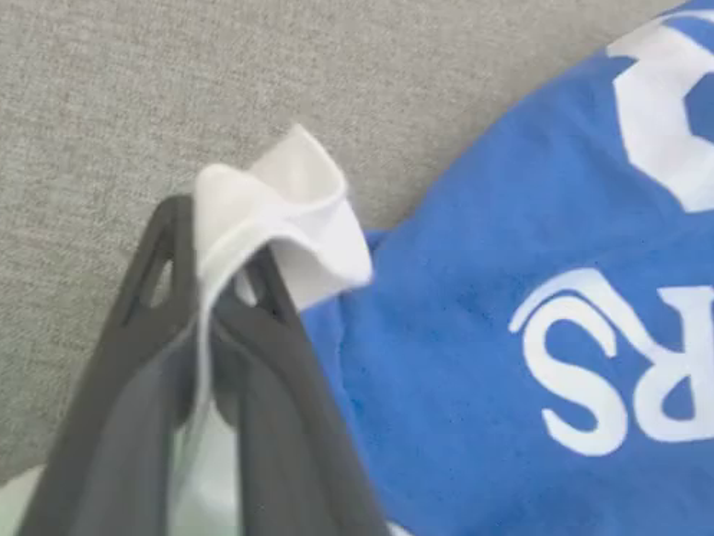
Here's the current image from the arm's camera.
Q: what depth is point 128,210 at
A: 15.5 centimetres
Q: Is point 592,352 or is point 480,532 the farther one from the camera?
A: point 592,352
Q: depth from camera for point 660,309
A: 20.2 centimetres
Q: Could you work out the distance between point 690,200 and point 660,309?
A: 3.3 centimetres
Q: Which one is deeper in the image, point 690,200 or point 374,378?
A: point 690,200
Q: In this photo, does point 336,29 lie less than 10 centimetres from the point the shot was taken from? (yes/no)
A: no
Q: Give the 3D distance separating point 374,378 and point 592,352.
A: 5.8 centimetres
